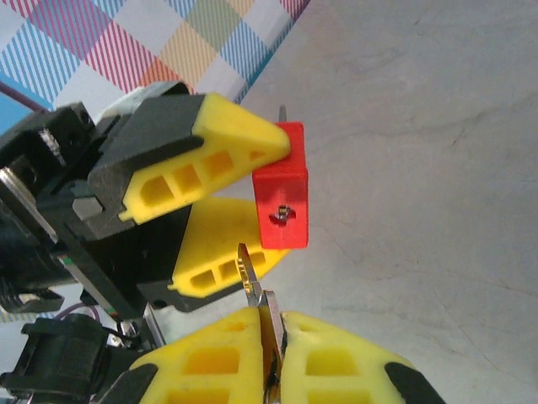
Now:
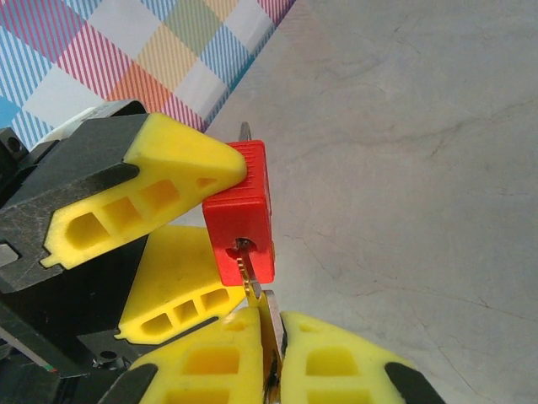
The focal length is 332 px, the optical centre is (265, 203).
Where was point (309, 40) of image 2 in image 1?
[328, 35]
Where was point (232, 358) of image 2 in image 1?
on the gripper
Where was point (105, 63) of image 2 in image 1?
[130, 60]
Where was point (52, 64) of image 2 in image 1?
[80, 61]
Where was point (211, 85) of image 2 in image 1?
[230, 80]
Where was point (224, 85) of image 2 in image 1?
[243, 80]
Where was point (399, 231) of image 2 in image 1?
[420, 218]
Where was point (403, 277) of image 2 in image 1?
[424, 261]
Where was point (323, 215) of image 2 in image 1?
[344, 204]
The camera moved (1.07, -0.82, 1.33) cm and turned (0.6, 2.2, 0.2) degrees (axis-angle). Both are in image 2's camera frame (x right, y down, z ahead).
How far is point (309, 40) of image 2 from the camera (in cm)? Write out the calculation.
Match in image 1: (328, 35)
Lens distortion: small
Corrected for the turn = (328, 35) rotated by (-0.6, -2.2, -0.2) degrees = (314, 40)
Disparity in x = 314 − 309 = 5 px, too small to triangulate
Depth by eye ≈ 53.8 cm
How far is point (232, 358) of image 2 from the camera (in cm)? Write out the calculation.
Match in image 1: it moves with the camera, so can't triangulate
Depth by eye ≈ 7.1 cm
